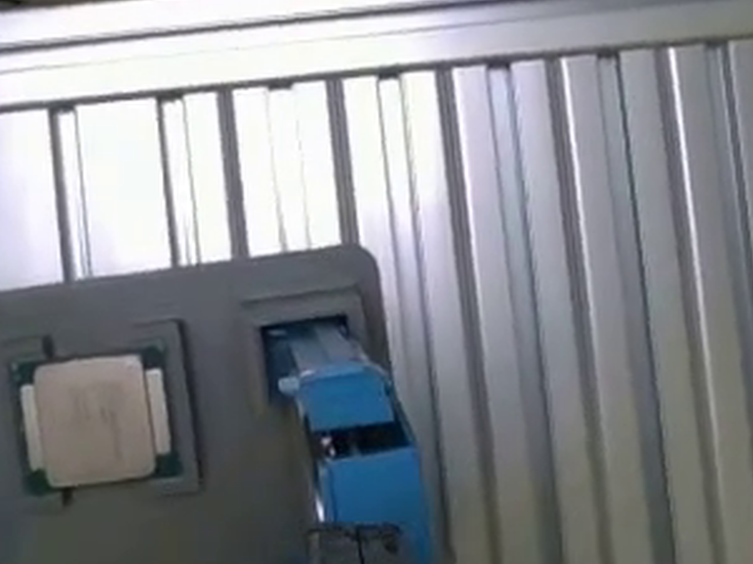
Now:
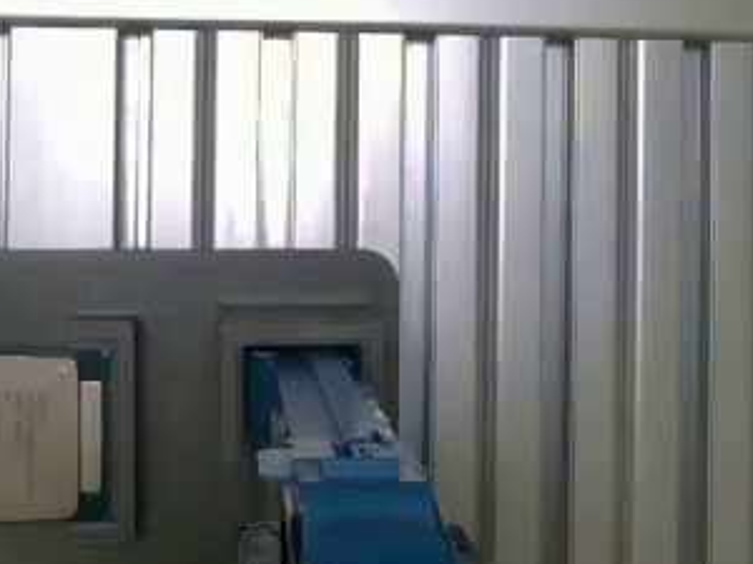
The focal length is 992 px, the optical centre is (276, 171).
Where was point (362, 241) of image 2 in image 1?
[363, 240]
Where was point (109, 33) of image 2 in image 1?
[149, 102]
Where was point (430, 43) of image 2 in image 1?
[397, 80]
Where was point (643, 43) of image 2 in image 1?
[565, 60]
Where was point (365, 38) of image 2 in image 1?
[347, 82]
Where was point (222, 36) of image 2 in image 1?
[236, 93]
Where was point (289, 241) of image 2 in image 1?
[306, 246]
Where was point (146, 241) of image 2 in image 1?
[197, 259]
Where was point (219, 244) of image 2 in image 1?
[251, 254]
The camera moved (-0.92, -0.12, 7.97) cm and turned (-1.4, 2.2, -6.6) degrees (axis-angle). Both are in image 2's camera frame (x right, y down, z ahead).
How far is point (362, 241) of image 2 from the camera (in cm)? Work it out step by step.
In image 1: (363, 240)
Lens distortion: small
Corrected for the turn = (363, 240) rotated by (1.4, -2.2, 6.6) degrees = (318, 223)
Disparity in x = 318 - 362 = -44 px
Pixels from centre = 318 - 276 = 42 px
Depth = (focal length * move right - pixels from centre * move ahead) / disparity = (992 * (-0.92) - 42 * 7.97) / (-44) = (-912.64 - 334.74) / (-44) = -1247.38 / (-44) = 28.3 cm
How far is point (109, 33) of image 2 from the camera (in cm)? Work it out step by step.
In image 1: (149, 102)
Lens distortion: small
Corrected for the turn = (149, 102) rotated by (1.4, -2.2, 6.6) degrees = (120, 61)
Disparity in y = 61 - 33 = 28 px
Pixels from centre = 61 - 171 = -110 px
Depth = (focal length * move down - pixels from centre * move ahead) / disparity = (992 * (-0.12) - (-110) * 7.97) / 28 = (-119.04 - (-876.7)) / 28 = 757.66 / 28 = 27.1 cm
